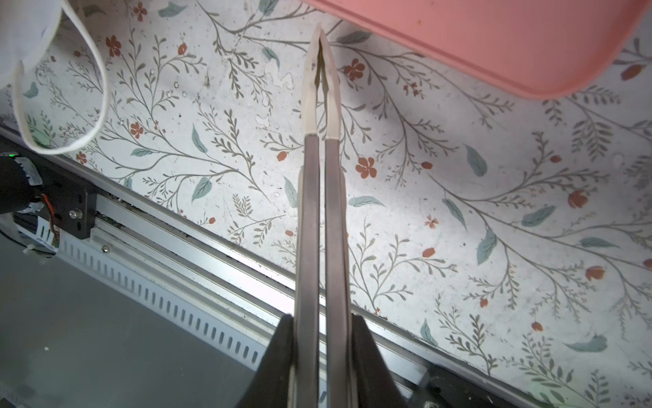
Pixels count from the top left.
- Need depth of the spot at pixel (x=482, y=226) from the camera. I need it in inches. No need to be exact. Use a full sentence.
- The distance between the lens and the spot at pixel (x=482, y=226) is 7 in.
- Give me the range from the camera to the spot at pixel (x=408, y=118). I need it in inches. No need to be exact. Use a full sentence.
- The photo places the spot at pixel (x=408, y=118) at a depth of 7 in.
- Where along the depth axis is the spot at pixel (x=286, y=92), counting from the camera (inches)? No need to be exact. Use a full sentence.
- The spot at pixel (x=286, y=92) is at a depth of 8 in.
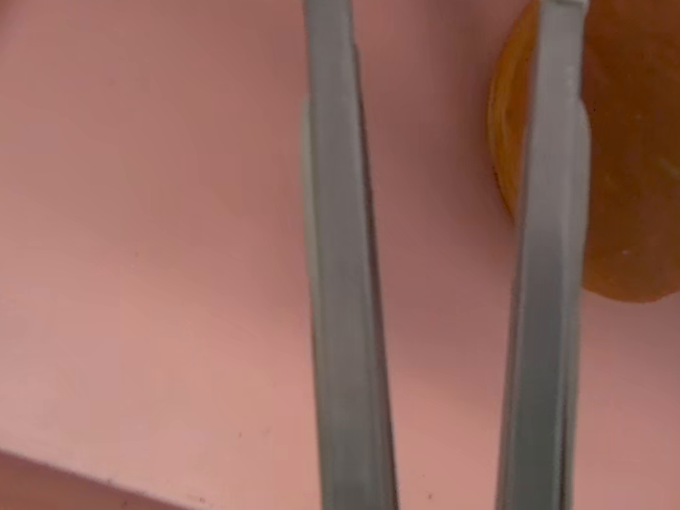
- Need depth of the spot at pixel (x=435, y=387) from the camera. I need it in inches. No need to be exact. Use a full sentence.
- The distance between the lens and the spot at pixel (x=435, y=387) is 8 in.
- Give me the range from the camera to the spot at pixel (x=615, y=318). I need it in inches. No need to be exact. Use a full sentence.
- The photo places the spot at pixel (x=615, y=318) at a depth of 8 in.
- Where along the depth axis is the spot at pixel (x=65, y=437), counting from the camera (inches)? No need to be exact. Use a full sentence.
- The spot at pixel (x=65, y=437) is at a depth of 7 in.
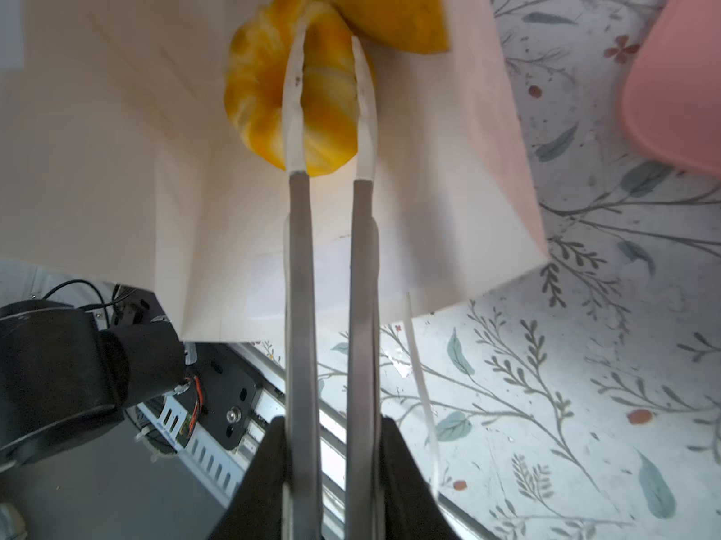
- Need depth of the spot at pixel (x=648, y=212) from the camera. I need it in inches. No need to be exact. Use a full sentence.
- The distance between the lens and the spot at pixel (x=648, y=212) is 7 in.
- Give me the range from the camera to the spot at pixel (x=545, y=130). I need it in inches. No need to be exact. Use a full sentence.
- The photo places the spot at pixel (x=545, y=130) at a depth of 7 in.
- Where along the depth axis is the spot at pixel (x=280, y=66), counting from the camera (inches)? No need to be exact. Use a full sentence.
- The spot at pixel (x=280, y=66) is at a depth of 5 in.
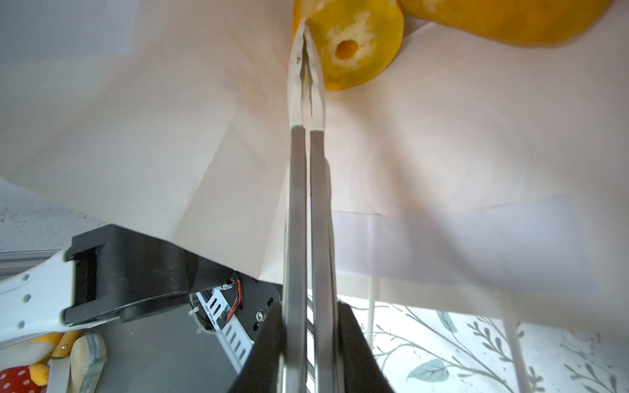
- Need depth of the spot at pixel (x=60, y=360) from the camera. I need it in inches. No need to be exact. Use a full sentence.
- The distance between the lens and the spot at pixel (x=60, y=360) is 16 in.
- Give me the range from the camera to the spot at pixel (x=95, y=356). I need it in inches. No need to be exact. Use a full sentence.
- The photo places the spot at pixel (x=95, y=356) at a depth of 16 in.
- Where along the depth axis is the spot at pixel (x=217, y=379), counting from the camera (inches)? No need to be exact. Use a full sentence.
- The spot at pixel (x=217, y=379) is at a depth of 11 in.
